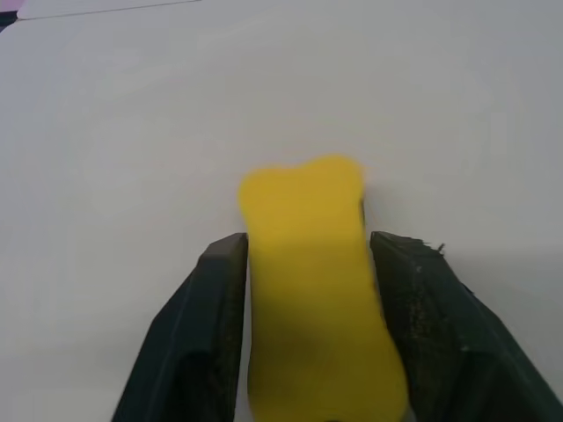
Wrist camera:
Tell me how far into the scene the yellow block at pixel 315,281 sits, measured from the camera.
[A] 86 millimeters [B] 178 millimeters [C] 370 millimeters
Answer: A
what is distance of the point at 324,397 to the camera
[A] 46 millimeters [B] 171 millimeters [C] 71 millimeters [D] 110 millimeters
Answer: C
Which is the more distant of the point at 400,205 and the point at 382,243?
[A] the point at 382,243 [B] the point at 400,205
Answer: B
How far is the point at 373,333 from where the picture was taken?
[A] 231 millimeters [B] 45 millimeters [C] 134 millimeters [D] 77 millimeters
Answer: D
